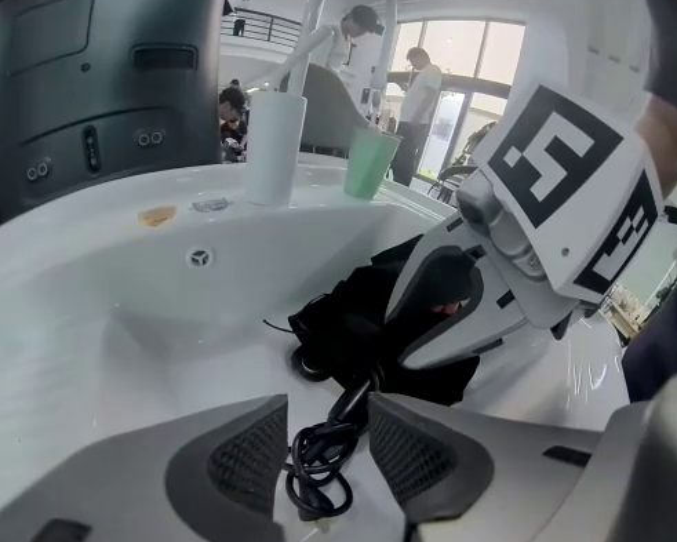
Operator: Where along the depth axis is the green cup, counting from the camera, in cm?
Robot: Maybe 27.3 centimetres.
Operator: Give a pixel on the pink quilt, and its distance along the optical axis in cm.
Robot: I don't see any pink quilt in this image.
